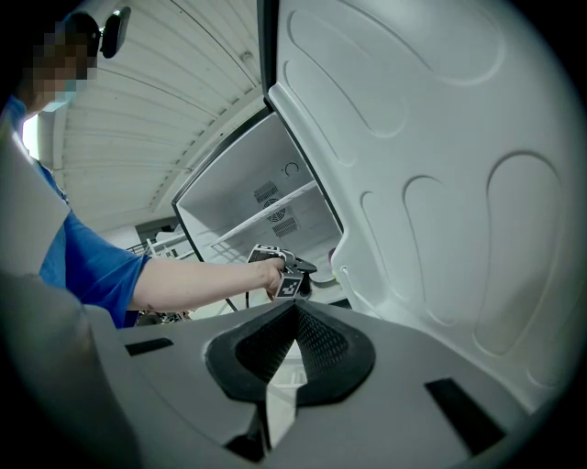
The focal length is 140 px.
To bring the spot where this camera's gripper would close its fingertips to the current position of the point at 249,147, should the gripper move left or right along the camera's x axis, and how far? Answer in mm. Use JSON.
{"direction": "left", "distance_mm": 101}

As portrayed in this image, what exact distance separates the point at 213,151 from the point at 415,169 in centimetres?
35.4

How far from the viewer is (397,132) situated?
0.061 m

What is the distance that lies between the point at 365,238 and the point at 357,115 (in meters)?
0.133

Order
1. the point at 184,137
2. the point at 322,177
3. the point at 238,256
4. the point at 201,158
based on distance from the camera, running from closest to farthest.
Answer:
1. the point at 322,177
2. the point at 238,256
3. the point at 184,137
4. the point at 201,158

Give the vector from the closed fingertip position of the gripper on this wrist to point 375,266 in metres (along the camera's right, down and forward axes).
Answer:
(0.112, -0.010, 0.063)

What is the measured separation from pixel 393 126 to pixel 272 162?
1.346 ft

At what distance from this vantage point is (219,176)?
32.6 centimetres

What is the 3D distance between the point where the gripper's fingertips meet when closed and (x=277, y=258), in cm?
21.3

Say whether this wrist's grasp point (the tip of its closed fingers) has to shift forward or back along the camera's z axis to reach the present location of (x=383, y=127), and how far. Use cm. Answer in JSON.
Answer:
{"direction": "back", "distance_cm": 3.9}

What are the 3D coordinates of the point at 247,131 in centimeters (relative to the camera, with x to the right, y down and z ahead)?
(-10.0, -20.7, 23.3)

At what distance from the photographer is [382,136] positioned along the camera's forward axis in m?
0.073

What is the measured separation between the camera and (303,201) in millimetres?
451

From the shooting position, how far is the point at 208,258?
0.358 m

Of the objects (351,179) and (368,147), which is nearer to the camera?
(368,147)

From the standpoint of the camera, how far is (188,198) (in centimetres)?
32.3

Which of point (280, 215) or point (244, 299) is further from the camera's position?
point (280, 215)

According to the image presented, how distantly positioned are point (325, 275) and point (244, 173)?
1.281 feet

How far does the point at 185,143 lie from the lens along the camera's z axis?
158.9cm

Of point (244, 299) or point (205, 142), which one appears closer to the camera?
point (244, 299)

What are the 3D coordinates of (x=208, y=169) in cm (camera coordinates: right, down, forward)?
(-20.5, -15.1, 27.2)

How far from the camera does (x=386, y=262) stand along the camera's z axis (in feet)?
0.494

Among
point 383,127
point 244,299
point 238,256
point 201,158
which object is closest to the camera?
point 383,127

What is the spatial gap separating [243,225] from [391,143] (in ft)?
1.095

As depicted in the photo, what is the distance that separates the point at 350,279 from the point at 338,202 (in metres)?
0.099

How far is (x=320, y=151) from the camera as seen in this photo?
14.9 centimetres

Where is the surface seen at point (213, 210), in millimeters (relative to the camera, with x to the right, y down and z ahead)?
(-288, -82, 430)
